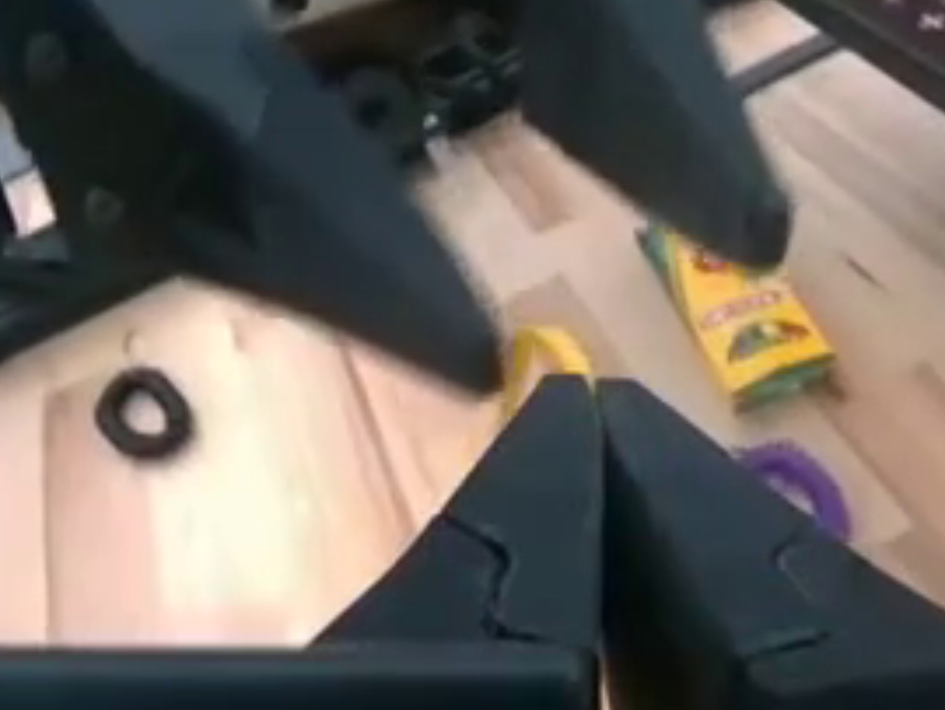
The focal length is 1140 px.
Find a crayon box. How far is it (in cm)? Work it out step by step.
Location: (736, 320)
Endpoints: (686, 331), (784, 277)
Apparent size = sqrt((784 - 686)**2 + (331 - 277)**2) = 112 px
Actual size ~ 4.0 cm
Depth = focal length * actual size / apparent size = 1140 * 4.0 / 112 = 40.7 cm
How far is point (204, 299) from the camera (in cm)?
53.6
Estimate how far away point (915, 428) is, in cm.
35.5
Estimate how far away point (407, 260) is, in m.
0.116
